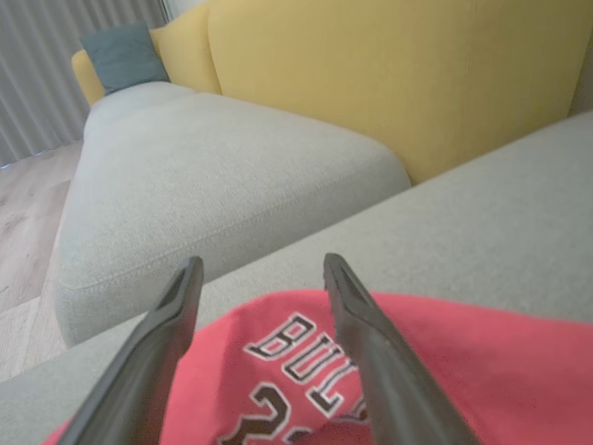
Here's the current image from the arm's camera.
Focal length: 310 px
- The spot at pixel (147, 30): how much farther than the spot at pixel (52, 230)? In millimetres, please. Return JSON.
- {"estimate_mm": 905}
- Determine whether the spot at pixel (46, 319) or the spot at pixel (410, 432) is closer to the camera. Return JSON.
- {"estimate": "spot at pixel (410, 432)"}
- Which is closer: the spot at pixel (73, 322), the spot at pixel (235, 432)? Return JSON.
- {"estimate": "spot at pixel (235, 432)"}
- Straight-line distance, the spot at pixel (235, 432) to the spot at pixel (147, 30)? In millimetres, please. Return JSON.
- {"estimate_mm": 2739}
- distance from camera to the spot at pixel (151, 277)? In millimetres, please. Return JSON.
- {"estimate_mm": 353}
